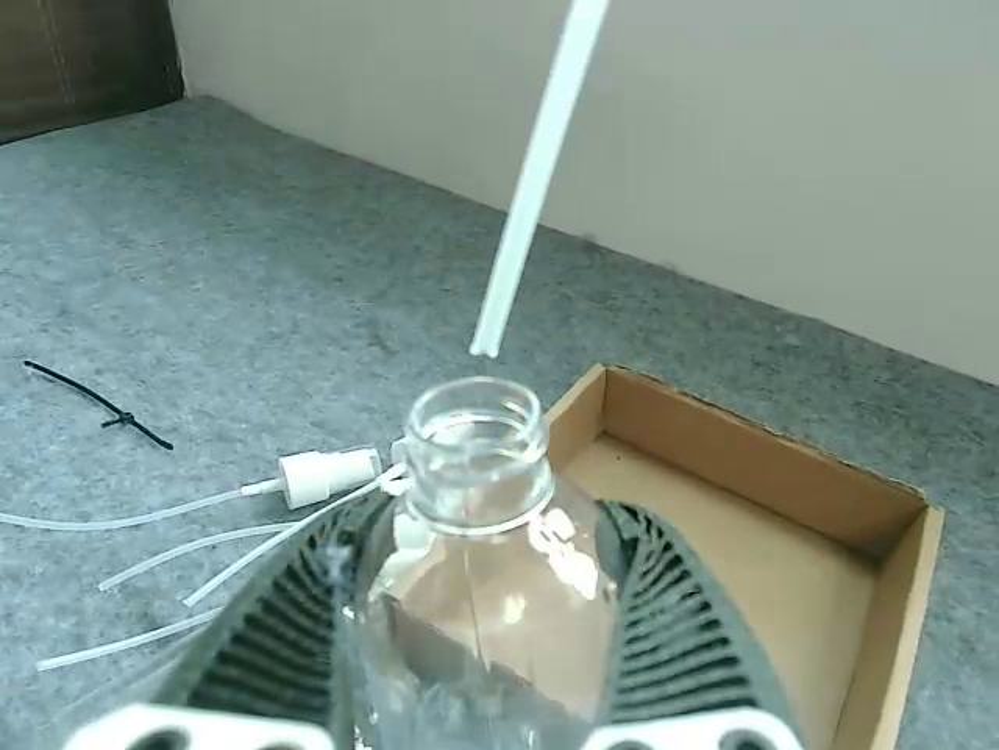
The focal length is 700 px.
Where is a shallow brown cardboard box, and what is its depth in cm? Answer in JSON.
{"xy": [751, 530], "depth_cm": 31.6}
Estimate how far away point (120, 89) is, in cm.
65.8
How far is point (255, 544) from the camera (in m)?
0.292
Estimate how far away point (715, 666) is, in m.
0.084
